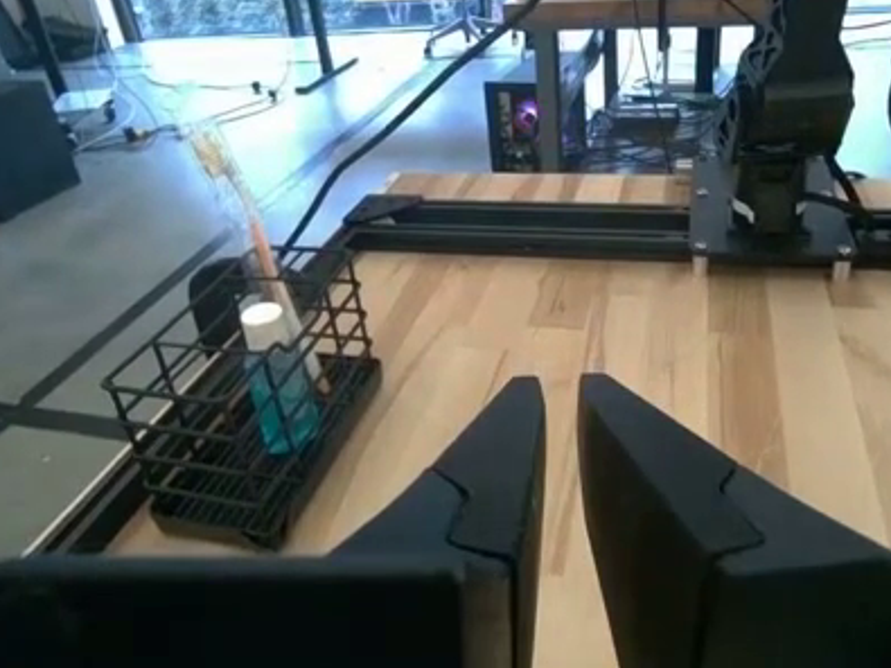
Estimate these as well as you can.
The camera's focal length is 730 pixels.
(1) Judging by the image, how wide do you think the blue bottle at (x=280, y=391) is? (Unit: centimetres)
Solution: 3.1 centimetres
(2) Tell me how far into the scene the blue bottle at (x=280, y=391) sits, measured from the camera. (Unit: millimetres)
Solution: 393 millimetres
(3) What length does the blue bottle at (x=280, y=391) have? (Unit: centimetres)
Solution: 8.7 centimetres
